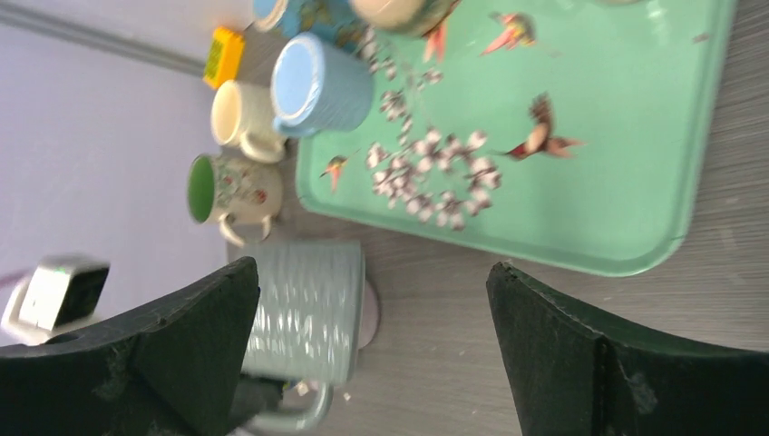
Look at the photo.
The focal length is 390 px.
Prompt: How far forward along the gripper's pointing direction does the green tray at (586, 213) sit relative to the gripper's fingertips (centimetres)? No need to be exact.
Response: About 12 centimetres.

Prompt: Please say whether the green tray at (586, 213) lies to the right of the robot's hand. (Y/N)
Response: Y.

